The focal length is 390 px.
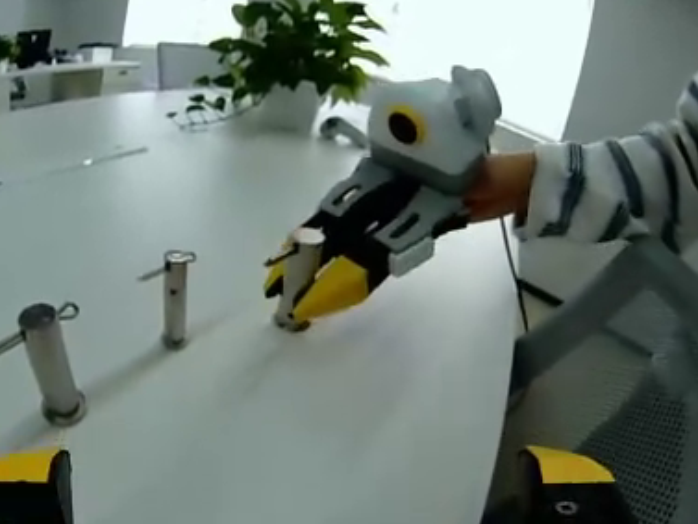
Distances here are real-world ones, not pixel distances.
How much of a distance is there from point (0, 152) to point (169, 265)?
55.5cm

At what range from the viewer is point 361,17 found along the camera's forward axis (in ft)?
2.716

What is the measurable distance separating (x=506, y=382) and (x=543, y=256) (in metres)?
2.284

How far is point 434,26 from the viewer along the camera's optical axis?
2139 mm

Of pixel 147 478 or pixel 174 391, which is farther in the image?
pixel 174 391

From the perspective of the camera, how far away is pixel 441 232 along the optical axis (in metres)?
0.261

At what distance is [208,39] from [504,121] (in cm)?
254.2

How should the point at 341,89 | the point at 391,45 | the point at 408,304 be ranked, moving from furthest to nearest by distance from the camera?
1. the point at 391,45
2. the point at 341,89
3. the point at 408,304

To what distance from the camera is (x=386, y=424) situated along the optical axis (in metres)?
0.220

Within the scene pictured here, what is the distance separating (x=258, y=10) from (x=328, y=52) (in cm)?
19.5

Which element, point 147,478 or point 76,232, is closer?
point 147,478

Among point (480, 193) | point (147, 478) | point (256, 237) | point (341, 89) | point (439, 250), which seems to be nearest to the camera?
point (147, 478)

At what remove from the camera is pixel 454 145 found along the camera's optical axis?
0.772 ft

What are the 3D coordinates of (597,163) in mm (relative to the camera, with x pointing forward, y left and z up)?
(265, -205, 81)

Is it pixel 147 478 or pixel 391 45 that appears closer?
pixel 147 478

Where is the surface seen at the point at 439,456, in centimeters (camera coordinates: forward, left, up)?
(20.8, -5.8, -11.3)

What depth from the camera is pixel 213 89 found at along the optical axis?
1.333m

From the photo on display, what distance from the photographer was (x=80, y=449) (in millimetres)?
142

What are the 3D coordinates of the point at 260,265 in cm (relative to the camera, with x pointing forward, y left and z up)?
(33.6, 7.7, -0.3)

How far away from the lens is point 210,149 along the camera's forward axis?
24.40 inches

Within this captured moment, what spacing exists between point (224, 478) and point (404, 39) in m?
2.635

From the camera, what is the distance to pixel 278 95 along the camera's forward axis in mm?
837

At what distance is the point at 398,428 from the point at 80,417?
182 mm
